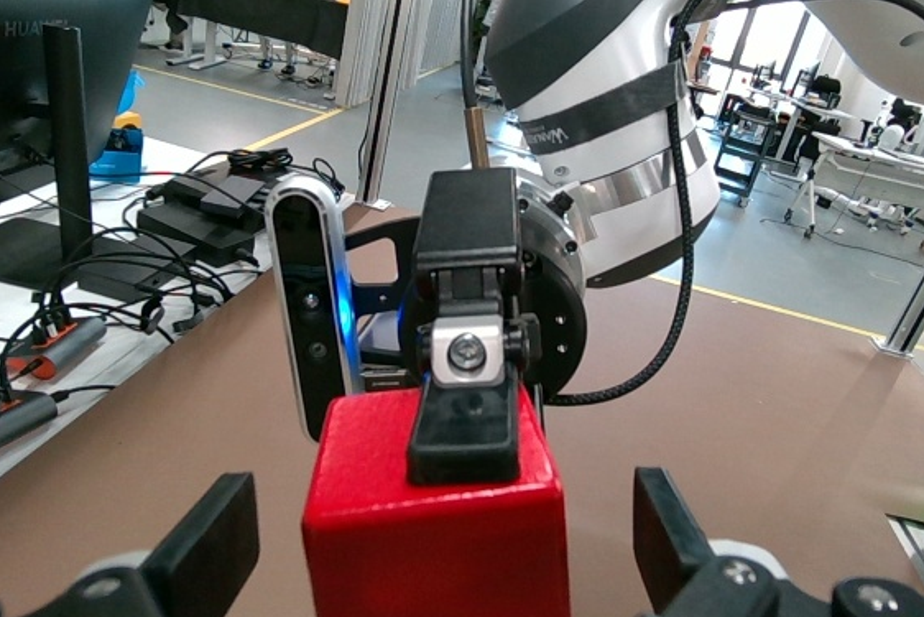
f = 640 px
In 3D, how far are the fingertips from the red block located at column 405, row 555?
Around 30 millimetres to the red block located at column 405, row 555.
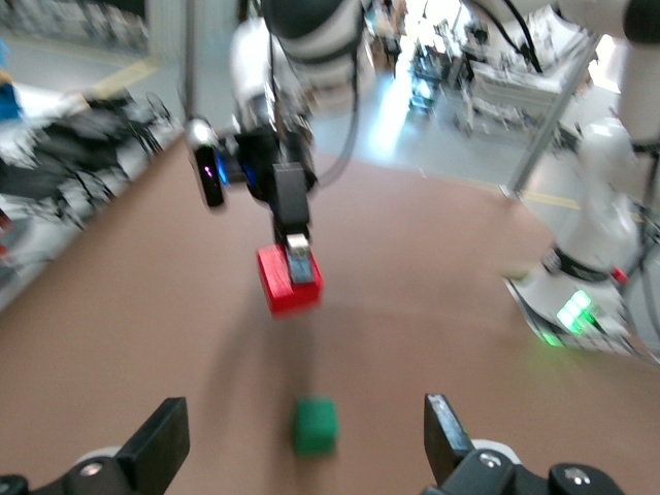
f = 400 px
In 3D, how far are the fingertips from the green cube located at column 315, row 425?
Around 361 millimetres to the green cube located at column 315, row 425.
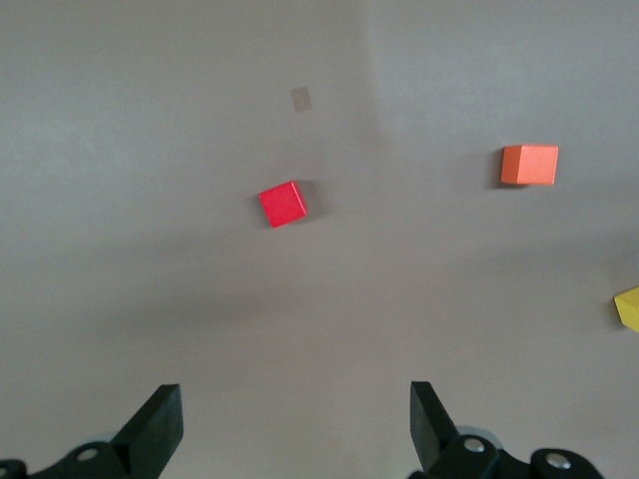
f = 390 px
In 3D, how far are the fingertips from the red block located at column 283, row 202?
Around 352 millimetres to the red block located at column 283, row 202.
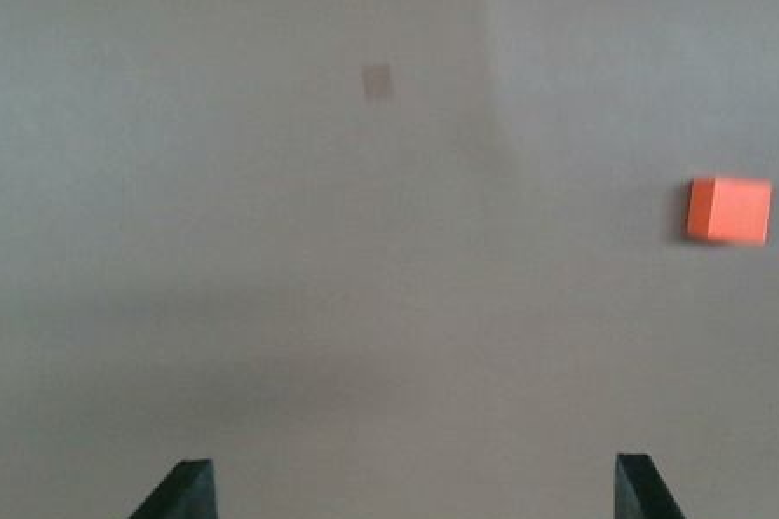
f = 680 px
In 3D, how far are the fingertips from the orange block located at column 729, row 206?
Around 450 millimetres to the orange block located at column 729, row 206.
